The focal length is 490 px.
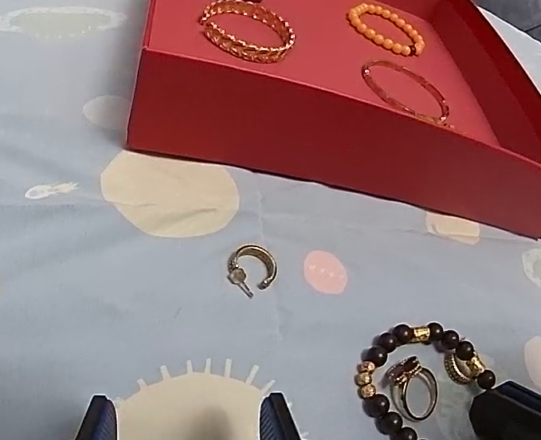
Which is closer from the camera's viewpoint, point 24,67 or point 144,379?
point 144,379

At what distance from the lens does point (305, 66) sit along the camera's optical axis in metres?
0.282

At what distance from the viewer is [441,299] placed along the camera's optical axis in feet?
0.683

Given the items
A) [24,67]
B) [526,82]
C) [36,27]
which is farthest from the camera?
[526,82]

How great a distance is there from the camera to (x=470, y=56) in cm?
35.0

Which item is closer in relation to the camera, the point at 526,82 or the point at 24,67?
the point at 24,67

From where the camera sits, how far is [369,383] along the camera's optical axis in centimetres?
16.8

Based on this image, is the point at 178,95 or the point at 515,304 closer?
the point at 178,95

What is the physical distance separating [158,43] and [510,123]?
231 mm

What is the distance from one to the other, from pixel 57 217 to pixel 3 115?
0.062 metres

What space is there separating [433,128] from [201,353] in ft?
0.422

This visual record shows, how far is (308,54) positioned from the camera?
0.958 feet

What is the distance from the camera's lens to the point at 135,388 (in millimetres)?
140

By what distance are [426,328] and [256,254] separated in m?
0.076

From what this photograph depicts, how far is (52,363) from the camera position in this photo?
13.5cm

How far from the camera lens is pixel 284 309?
0.577 feet

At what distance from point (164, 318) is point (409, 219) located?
0.130 meters

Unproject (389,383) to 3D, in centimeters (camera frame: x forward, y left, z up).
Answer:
(17.3, -4.6, -5.9)

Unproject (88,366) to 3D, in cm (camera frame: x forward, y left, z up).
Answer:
(13.8, 5.5, -4.5)

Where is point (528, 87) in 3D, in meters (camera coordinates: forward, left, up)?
(0.288, -0.175, 0.091)

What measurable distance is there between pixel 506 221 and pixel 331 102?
13.3 cm

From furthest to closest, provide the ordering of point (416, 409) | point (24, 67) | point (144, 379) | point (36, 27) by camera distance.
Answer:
point (36, 27)
point (24, 67)
point (416, 409)
point (144, 379)

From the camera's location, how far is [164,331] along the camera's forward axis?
15.4cm
